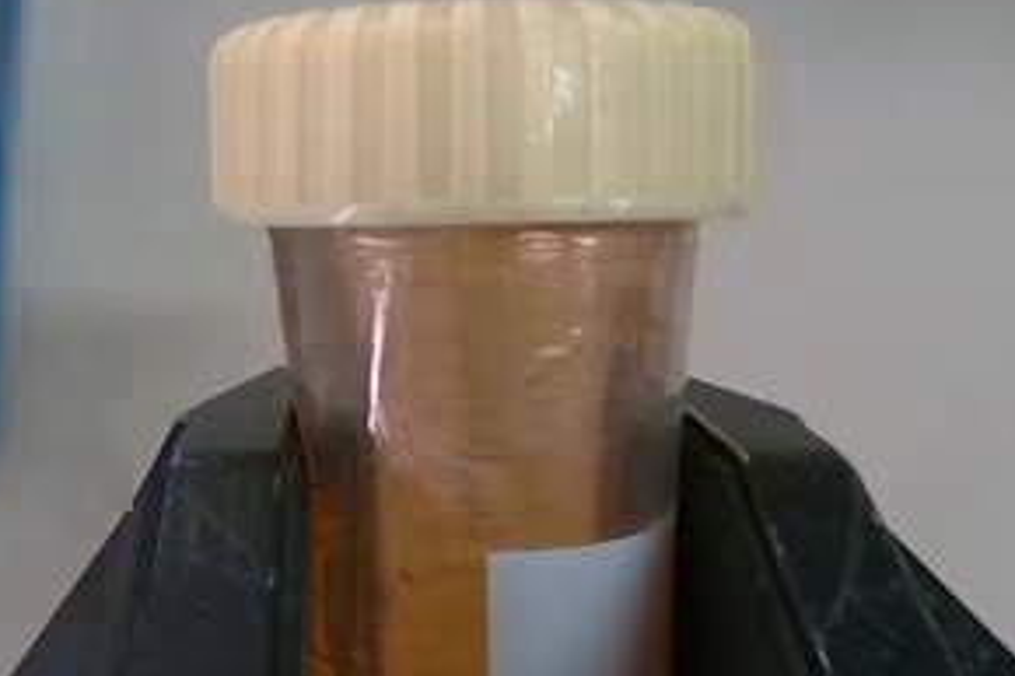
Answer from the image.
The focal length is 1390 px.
### What would you say the width of the cream cap at (446, 113) is? In centimetres, please. Format: JSON
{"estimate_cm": 1.2}

### Work out how long the cream cap at (446, 113) is. In centimetres, please. Format: JSON
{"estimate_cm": 3.1}

### Range to the cream cap at (446, 113)? In centimetres, please. Format: JSON
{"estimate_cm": 7.4}

